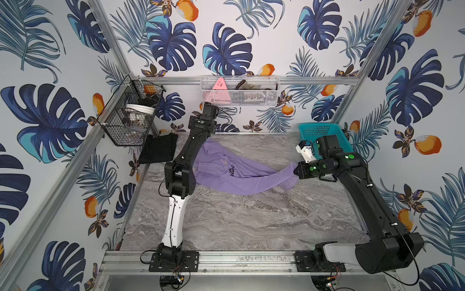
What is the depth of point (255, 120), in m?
1.196
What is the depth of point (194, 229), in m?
0.851
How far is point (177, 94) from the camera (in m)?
1.046
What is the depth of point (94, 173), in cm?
71.9
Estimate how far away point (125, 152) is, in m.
0.947
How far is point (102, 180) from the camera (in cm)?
76.6
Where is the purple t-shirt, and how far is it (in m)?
(221, 168), 1.051 m
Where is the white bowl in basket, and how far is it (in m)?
(143, 110), 0.814 m
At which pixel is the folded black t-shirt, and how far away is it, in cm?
(164, 145), 113.9 cm
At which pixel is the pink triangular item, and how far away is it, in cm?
(219, 93), 88.3 cm
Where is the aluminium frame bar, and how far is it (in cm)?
(244, 80), 91.8 cm
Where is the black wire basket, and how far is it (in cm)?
(126, 120), 94.5 cm
